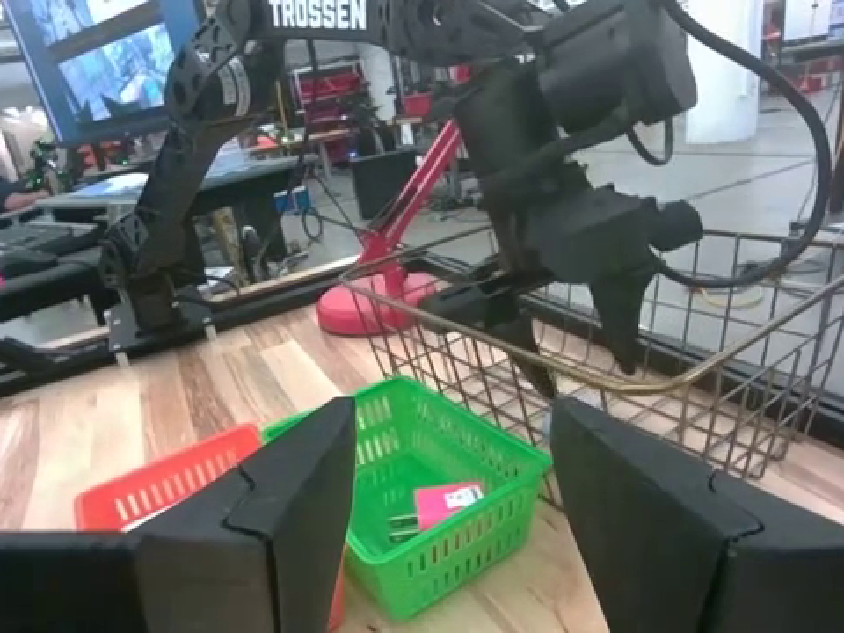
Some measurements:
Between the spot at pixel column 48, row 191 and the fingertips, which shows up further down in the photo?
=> the fingertips
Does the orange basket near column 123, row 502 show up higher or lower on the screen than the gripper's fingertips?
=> lower
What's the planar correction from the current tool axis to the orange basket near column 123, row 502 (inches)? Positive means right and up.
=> (-6.9, -6.4)
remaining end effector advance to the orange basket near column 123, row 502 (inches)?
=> 7.2
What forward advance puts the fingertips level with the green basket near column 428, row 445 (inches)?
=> 9.6
